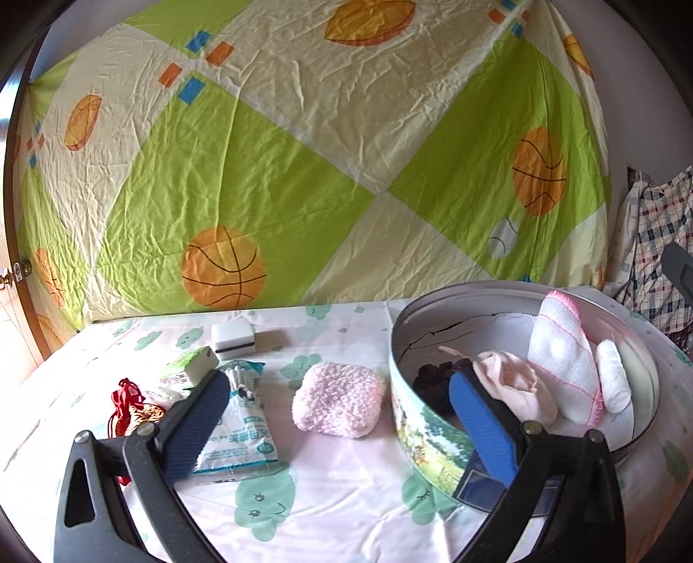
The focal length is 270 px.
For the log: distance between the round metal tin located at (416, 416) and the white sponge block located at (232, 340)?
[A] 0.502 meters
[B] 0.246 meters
[B]
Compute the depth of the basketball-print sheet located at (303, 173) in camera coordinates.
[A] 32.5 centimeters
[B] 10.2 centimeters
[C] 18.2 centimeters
[A]
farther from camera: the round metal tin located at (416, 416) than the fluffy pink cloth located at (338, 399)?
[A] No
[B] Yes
[A]
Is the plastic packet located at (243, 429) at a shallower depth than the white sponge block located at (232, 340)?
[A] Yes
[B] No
[A]
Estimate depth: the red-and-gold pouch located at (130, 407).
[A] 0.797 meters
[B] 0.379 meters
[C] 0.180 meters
[C]
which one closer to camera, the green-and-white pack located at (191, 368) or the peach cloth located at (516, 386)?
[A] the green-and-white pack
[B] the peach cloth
[B]
